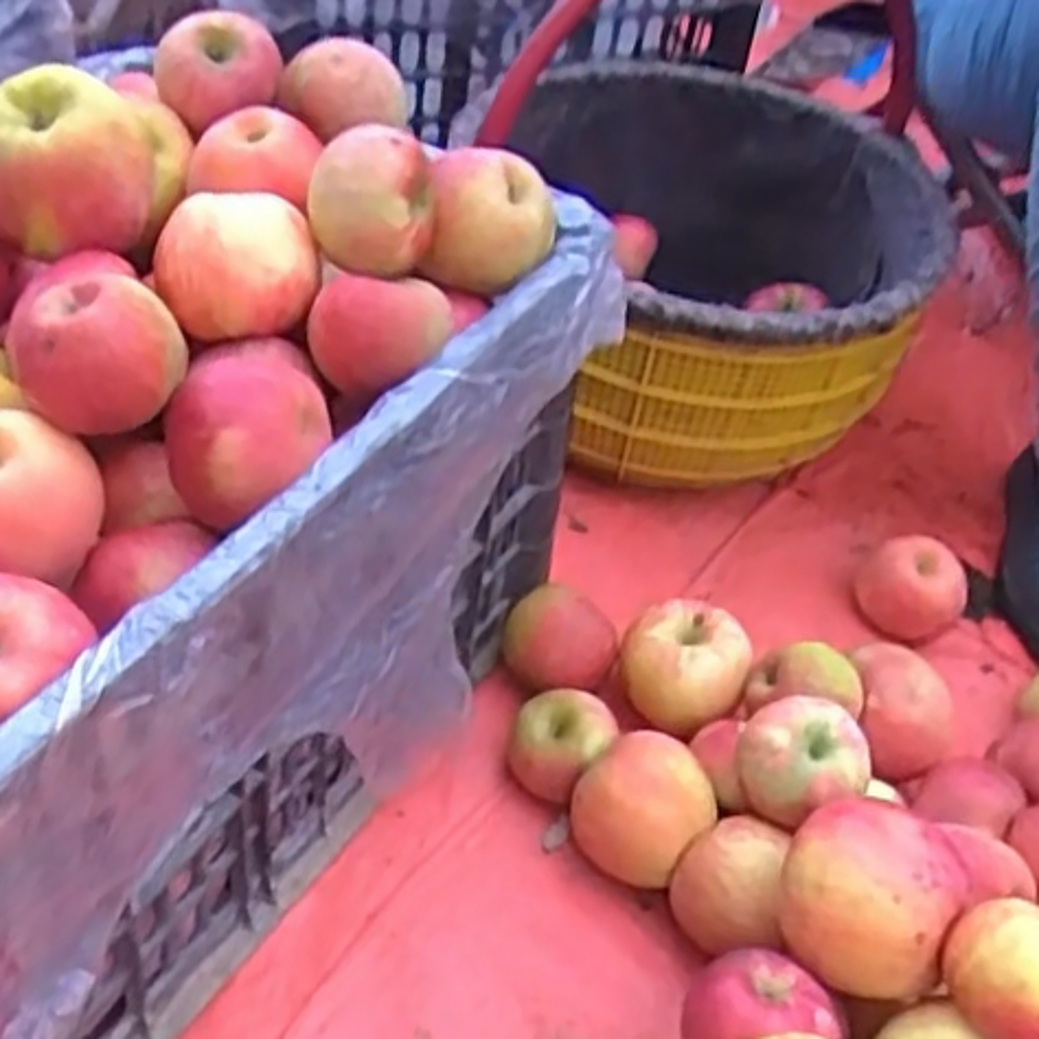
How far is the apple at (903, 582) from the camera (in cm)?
86.8
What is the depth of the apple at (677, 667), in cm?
78.3
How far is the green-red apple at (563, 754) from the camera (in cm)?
75.3
